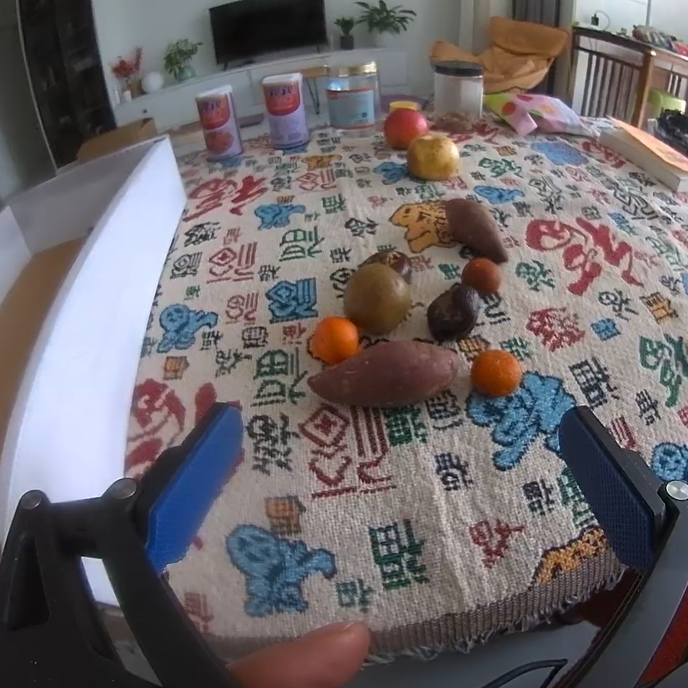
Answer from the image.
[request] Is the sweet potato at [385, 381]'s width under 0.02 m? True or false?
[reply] False
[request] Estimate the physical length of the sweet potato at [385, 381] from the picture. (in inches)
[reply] Somewhere around 4 in.
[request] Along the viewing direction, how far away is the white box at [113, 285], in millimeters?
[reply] That's 241 mm.
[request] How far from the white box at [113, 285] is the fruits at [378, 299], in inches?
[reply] Straight line: 8 in.
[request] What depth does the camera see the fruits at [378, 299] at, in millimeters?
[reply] Close to 263 mm.
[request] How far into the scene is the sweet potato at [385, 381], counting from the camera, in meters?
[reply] Looks like 0.22 m.
